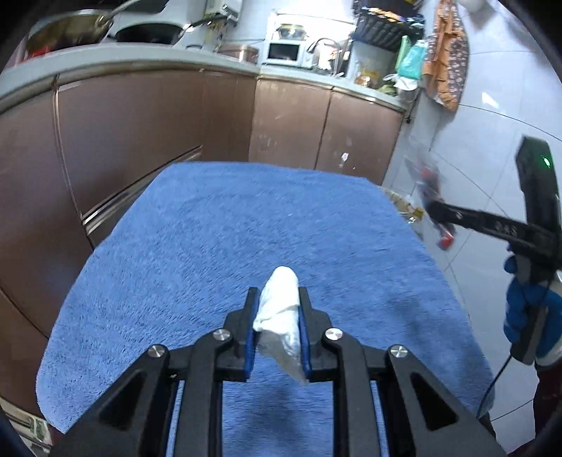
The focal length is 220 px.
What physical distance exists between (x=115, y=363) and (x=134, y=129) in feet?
1.726

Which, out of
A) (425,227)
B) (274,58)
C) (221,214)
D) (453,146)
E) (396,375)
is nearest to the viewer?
(396,375)

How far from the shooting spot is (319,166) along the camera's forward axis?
130.0 cm

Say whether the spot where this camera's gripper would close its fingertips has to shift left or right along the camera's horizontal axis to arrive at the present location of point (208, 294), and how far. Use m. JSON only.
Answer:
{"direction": "left", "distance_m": 0.081}

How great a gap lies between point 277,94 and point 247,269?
1192mm

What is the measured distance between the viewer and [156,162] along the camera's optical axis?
55.1 centimetres

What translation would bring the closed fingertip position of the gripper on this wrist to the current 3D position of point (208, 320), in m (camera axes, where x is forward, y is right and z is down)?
(0.080, -0.074, 0.056)

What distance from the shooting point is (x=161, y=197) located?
14.78 inches

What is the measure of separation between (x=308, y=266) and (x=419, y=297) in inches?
7.10

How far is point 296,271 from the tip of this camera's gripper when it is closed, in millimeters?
155

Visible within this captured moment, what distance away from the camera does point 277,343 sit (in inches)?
3.28

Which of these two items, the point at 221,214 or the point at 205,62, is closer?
the point at 221,214

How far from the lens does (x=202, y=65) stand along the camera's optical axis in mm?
544

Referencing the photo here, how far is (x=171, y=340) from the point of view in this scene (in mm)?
184

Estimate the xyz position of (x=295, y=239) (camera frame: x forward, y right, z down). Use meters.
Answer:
(0.333, 0.027, 0.006)

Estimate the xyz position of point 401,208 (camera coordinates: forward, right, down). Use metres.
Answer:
(0.926, 0.604, -0.134)

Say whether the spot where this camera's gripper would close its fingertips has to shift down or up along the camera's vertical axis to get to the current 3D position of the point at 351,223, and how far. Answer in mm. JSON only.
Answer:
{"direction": "up", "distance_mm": 59}

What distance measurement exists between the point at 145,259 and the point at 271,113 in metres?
1.197

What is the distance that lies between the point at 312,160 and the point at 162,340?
1.293m

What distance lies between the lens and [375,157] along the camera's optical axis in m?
1.172

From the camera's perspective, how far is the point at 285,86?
104.2 centimetres

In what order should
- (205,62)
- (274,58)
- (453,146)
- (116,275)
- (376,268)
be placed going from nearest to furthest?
(116,275) → (376,268) → (205,62) → (453,146) → (274,58)

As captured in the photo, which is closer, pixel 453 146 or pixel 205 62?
pixel 205 62

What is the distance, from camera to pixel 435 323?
0.751 feet

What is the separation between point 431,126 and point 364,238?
0.975 metres

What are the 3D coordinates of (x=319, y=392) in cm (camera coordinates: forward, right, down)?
(16.5, 4.0, 15.0)

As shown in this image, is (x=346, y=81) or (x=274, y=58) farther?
(x=274, y=58)
